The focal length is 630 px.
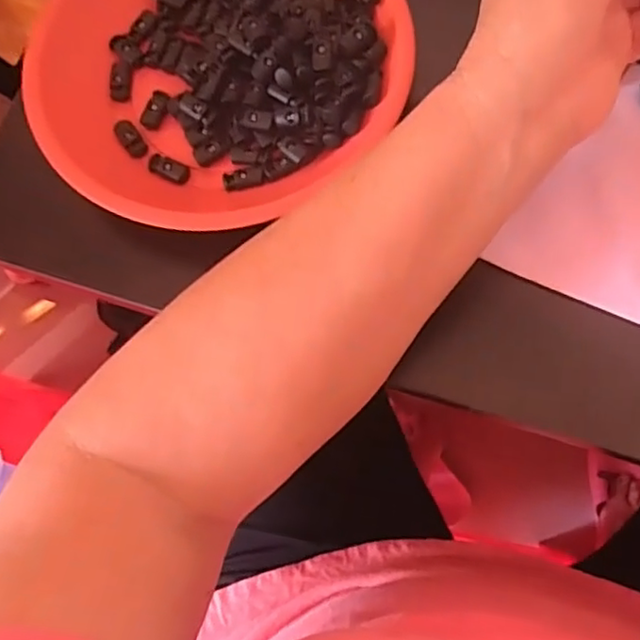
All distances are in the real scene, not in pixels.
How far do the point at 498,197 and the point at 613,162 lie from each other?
0.11 m

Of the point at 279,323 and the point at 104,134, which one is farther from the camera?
the point at 104,134

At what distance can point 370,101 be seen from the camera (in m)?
0.33

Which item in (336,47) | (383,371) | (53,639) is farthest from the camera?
(336,47)

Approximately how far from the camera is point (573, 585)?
0.38 meters

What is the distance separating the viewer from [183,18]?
371 mm

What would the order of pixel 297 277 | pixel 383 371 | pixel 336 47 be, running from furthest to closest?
pixel 336 47, pixel 383 371, pixel 297 277

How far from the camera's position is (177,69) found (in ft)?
1.18

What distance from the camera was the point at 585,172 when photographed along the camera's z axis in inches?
12.46

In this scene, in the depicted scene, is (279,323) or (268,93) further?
(268,93)

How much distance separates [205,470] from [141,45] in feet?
0.80

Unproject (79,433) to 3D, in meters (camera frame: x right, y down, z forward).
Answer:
(-0.093, 0.045, 0.258)

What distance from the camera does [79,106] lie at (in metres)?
0.36

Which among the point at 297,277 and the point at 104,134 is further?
the point at 104,134

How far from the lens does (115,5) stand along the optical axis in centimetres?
37.0

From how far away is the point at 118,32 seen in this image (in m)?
0.37

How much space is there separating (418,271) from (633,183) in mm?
141

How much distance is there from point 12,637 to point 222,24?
0.31 meters

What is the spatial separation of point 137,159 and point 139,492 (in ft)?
0.60

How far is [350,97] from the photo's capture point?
32.7 cm

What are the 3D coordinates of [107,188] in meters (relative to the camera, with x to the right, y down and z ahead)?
(-0.101, -0.063, 0.327)

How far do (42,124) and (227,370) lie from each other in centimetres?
17.8

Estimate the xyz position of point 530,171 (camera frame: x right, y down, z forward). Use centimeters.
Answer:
(8.5, -5.9, 25.0)
